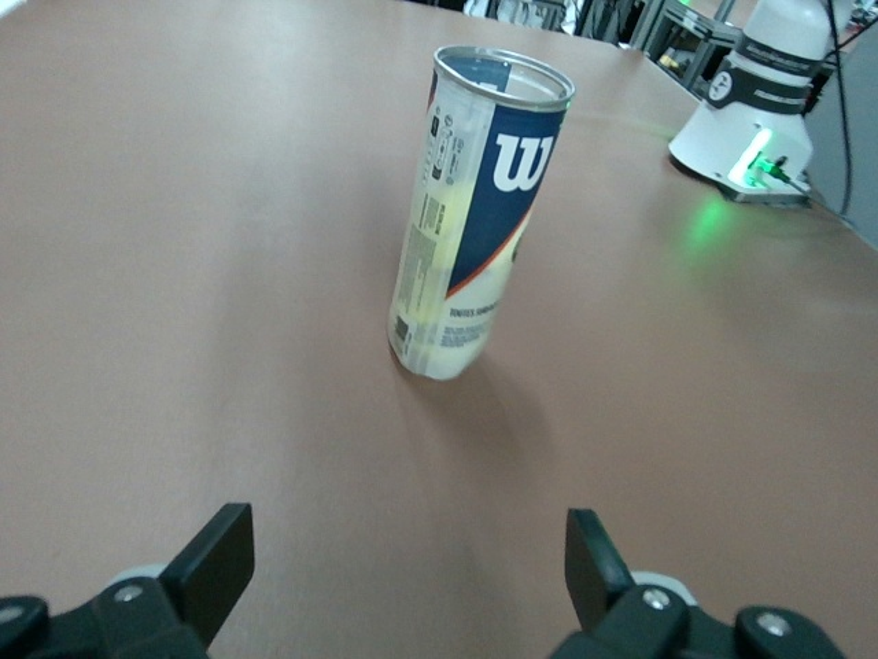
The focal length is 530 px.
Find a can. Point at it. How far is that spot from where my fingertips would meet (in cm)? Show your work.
Where the fingertips would meet: at (410, 536), depth ≈ 16.4 cm
Can: at (498, 106), depth ≈ 26.4 cm
Ahead = object depth − fingertip depth = 26.4 − 16.4 = 10.0 cm
Right of the fingertips ≈ 3.8 cm
Down from the fingertips ≈ -17.6 cm
Total distance = √(ahead² + right² + down²) = √(10.0² + 3.8² + (-17.6)²) = 20.6 cm
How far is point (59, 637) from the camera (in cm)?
9.9
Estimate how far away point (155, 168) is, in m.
0.518
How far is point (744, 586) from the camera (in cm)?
32.8
